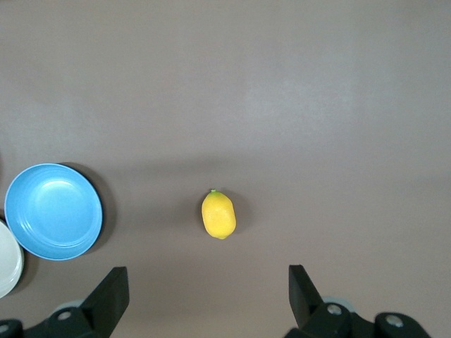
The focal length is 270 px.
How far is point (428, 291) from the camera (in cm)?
53.8
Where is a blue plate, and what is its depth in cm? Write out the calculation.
Location: (52, 203)
Edges: (17, 175), (89, 247)
Apparent size = √((89 - 17)² + (247 - 175)²) = 102 px
Real size ≈ 19.8 cm
Depth = focal length · real size / apparent size = 270 · 19.8 / 102 = 52.4 cm
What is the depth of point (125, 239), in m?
0.561
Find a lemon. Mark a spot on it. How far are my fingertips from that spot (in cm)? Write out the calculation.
Where the fingertips would meet: pixel (209, 269), depth ≈ 16.4 cm
Lemon: pixel (218, 214), depth ≈ 48.5 cm
Ahead = object depth - fingertip depth = 48.5 - 16.4 = 32.1 cm
Right of the fingertips ≈ -0.4 cm
Down from the fingertips ≈ 1.9 cm
Straight-line distance = √(ahead² + right² + down²) = √(32.1² + (-0.4)² + 1.9²) = 32.2 cm
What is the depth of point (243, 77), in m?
0.506
